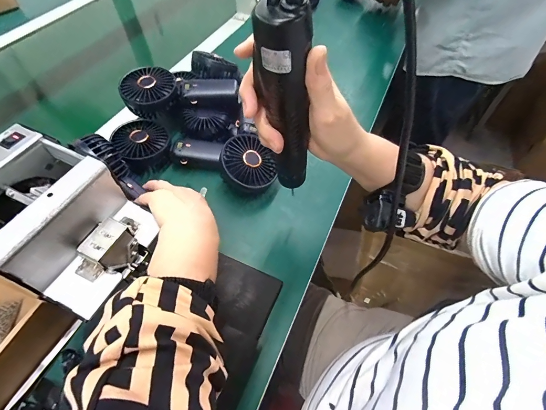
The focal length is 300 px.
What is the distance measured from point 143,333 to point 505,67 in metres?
0.860

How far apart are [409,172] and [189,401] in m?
0.285

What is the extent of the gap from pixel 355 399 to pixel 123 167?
0.406 meters

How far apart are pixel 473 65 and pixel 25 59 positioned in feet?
3.858

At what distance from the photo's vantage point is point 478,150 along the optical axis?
152.8 cm

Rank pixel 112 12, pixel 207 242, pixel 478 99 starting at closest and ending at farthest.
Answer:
1. pixel 207 242
2. pixel 112 12
3. pixel 478 99

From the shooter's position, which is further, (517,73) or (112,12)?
(112,12)

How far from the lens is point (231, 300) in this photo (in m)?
0.355

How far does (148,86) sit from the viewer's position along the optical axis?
475 mm

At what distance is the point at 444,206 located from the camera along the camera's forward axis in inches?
13.17

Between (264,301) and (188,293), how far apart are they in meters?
0.164

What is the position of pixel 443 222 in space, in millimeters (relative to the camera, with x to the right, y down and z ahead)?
(197, 20, 344)

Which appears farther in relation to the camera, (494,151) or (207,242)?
(494,151)

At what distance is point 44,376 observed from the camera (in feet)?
1.024

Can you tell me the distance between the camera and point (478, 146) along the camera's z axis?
152.4 cm

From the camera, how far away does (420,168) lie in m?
0.324

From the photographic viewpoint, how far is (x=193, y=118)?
0.499m

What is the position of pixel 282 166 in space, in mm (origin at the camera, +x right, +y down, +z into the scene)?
(11, -42, 328)

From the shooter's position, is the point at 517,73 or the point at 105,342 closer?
the point at 105,342

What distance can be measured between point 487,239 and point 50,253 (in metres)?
0.438

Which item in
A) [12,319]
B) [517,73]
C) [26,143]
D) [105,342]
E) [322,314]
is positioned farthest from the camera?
[517,73]

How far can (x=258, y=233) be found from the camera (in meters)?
0.431

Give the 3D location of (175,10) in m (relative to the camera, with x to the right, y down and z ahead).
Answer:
(-0.348, -0.689, 1.062)
